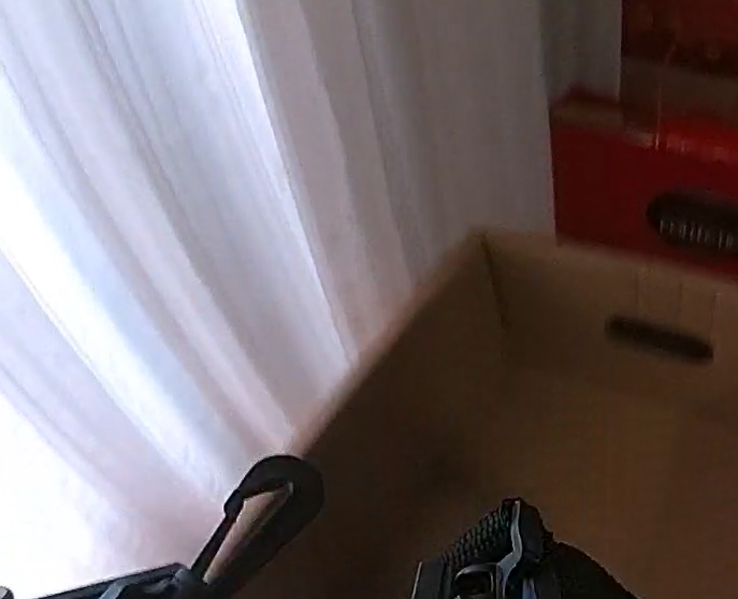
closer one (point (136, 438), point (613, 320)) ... point (613, 320)
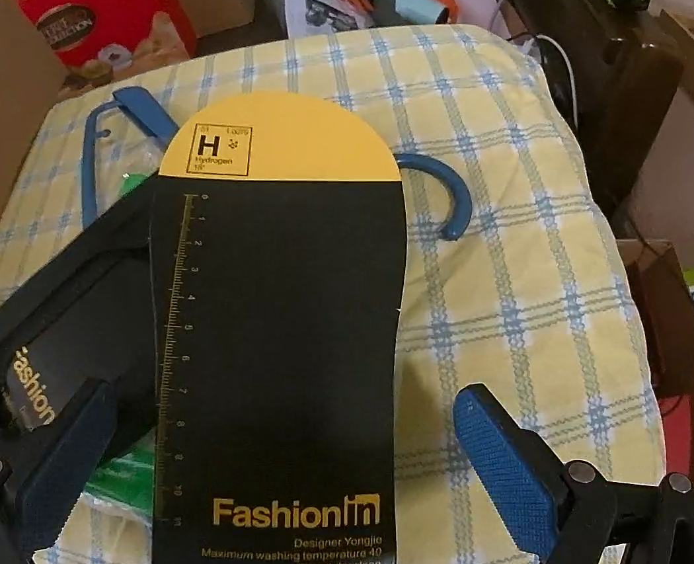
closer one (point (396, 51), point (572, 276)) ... point (572, 276)
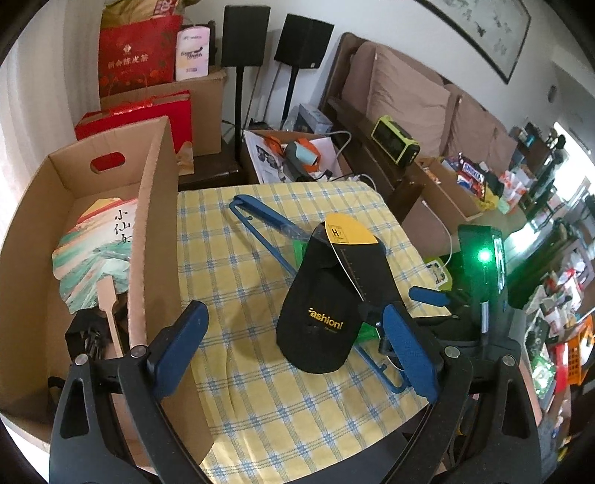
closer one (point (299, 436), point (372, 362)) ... point (299, 436)
